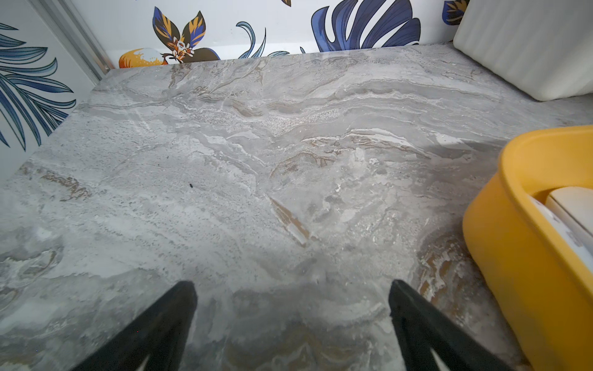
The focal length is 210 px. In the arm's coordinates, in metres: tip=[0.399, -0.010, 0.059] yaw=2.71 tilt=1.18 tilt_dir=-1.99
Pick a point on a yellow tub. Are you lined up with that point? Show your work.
Yellow tub: pixel (538, 277)
Going straight down, the gripper lands at: (295, 314)
Gap right in the picture ≈ 0.118 m
Gap up in the picture ≈ 0.006 m
Picture right, in the arm's axes = (cos(yaw), sin(yaw)) = (cos(2.71), sin(2.71)) = (-0.908, 0.418)
Picture up, in the arm's axes = (-sin(yaw), cos(yaw)) = (-0.418, -0.908)
Move = gap right × picture right + gap up × picture up = 0.118 × (-0.908, 0.418) + 0.006 × (-0.418, -0.908) = (-0.110, 0.044) m
New position = tip + move = (0.399, -0.010) + (-0.110, 0.044) = (0.289, 0.034) m
Distance to move = √((-0.110)² + 0.044²) = 0.118 m
Lined up (within 0.02 m)? 0.118 ≥ 0.02, so no
